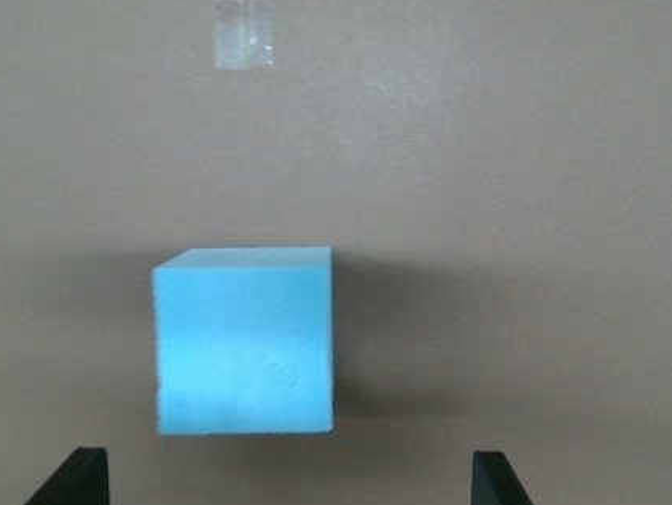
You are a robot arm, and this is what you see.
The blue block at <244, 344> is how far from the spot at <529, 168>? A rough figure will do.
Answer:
145 millimetres
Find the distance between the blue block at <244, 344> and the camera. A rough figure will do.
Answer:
222 millimetres
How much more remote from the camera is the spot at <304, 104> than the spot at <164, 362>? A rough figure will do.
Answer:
42 millimetres
